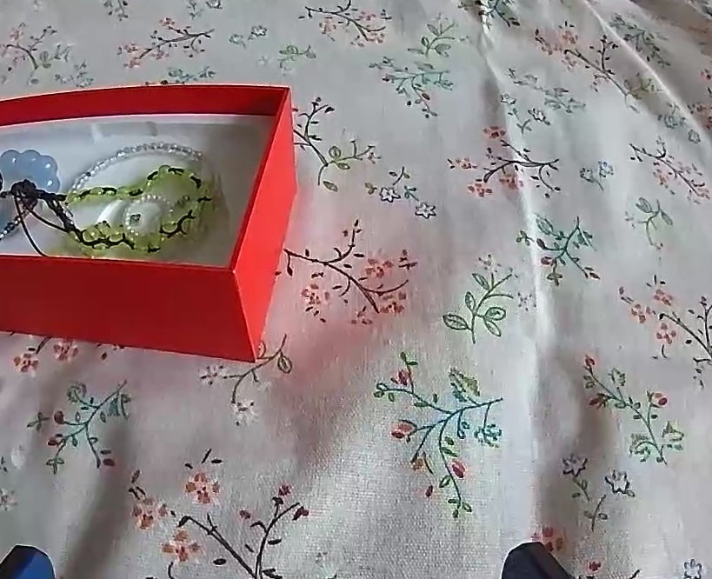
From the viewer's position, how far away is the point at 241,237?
156mm

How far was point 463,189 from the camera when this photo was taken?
0.249m

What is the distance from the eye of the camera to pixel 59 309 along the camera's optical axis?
0.174 meters

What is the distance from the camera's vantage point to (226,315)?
17.0 centimetres

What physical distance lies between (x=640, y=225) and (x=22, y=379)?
294mm

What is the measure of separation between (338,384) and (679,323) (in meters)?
0.160

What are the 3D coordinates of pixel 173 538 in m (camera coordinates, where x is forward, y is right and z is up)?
(0.149, -0.057, -0.078)

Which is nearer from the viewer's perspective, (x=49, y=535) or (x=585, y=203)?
(x=49, y=535)

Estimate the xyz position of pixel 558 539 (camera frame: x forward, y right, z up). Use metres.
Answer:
(0.159, 0.072, -0.081)

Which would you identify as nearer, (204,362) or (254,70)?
(204,362)

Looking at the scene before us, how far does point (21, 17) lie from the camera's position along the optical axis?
31.2 cm

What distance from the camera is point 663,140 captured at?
0.293m

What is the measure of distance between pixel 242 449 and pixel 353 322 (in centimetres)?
6.5

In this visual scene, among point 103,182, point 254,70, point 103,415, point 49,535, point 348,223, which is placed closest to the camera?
point 49,535

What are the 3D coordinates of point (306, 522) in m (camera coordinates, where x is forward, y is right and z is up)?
(0.154, -0.014, -0.071)

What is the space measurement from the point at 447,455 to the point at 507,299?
7.2cm

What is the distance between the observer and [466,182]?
0.827 ft

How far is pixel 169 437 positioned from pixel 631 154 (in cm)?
28.4

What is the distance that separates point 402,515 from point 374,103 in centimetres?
20.9

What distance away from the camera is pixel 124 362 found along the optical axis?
0.189 m

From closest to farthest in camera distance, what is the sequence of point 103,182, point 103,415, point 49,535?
point 49,535 → point 103,415 → point 103,182

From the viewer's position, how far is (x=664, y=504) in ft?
0.533
